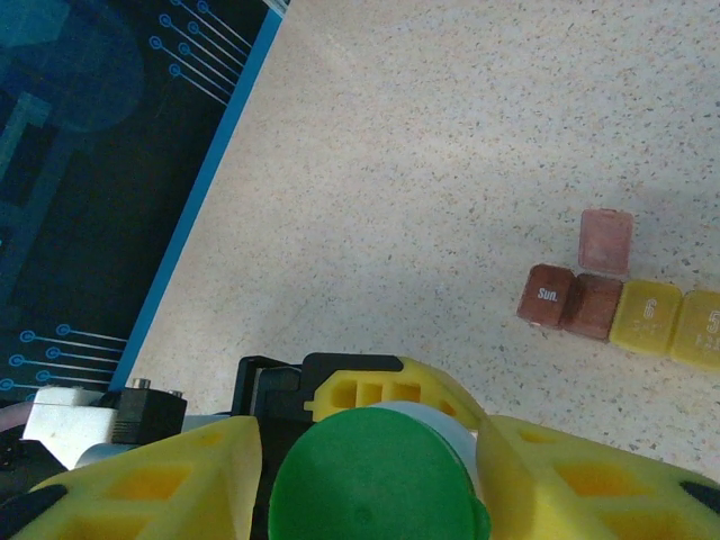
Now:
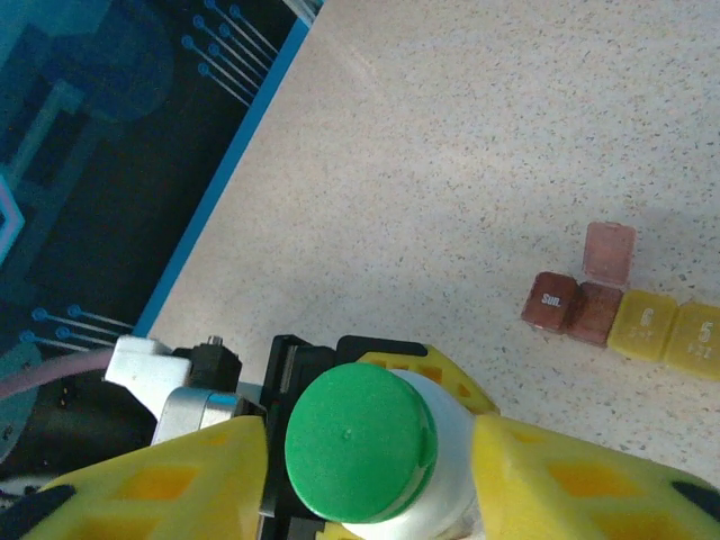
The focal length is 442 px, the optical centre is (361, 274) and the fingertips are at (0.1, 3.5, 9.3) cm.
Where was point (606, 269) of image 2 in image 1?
[604, 259]
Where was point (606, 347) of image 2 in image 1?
[609, 341]
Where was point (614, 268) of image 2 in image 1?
[613, 257]
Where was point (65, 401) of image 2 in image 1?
[9, 460]
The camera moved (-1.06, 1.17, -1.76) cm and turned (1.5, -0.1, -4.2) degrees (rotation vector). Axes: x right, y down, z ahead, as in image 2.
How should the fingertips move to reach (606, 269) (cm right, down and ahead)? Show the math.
Match in image 1: (604, 259)
Lens distortion: small
Corrected for the turn = (604, 259) rotated by (-1.5, 0.1, 4.2) degrees = (605, 288)
Disparity in y = 288 - 269 = 19 px
Pixels from centre = 288 - 274 = 14 px
Depth = (focal length * move down - pixels from centre * move ahead) / disparity = (442 * 1.17 - 14 * (-1.76)) / 19 = (517.14 - (-24.64)) / 19 = 541.78 / 19 = 28.5 cm
Right of the camera: about 16.0 cm
Down from the camera: about -0.3 cm
Offset = (right, down, depth) - fingertips = (16.0, -0.3, 28.5) - (0.1, 3.5, 9.3) = (15.9, -3.8, 19.2) cm
If I closed now, would that point be between the fingertips? no
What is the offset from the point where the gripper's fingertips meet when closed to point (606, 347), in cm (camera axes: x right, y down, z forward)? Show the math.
Match in image 1: (609, 341)
Lens distortion: small
Corrected for the turn = (609, 341) rotated by (-1.5, 0.1, 4.2) degrees = (605, 371)
Disparity in y = 371 - 347 = 24 px
Pixels from centre = 371 - 274 = 97 px
Depth = (focal length * move down - pixels from centre * move ahead) / disparity = (442 * 1.17 - 97 * (-1.76)) / 24 = (517.14 - (-170.72)) / 24 = 687.86 / 24 = 28.7 cm
Right of the camera: about 16.1 cm
Down from the camera: about 4.8 cm
Offset = (right, down, depth) - fingertips = (16.1, 4.8, 28.7) - (0.1, 3.5, 9.3) = (16.0, 1.3, 19.4) cm
If I closed now, would that point be between the fingertips? no
